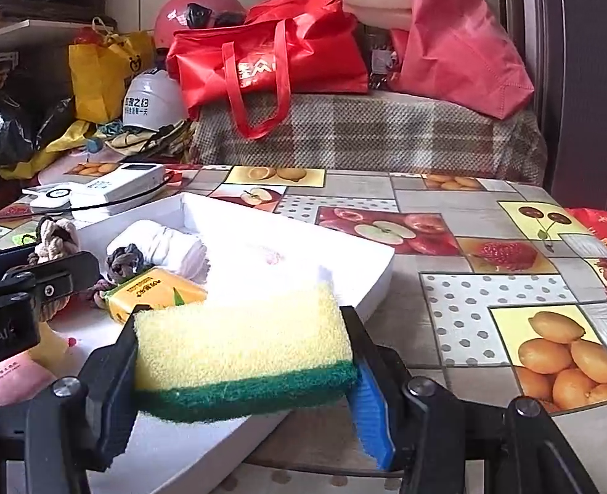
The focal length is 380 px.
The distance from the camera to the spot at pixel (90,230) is 12.6 in.
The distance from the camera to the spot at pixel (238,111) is 27.5 in.
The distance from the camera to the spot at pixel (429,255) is 14.9 in.
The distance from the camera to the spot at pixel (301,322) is 4.1 in.
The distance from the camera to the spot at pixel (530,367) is 9.1 in.
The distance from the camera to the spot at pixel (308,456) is 7.0 in.
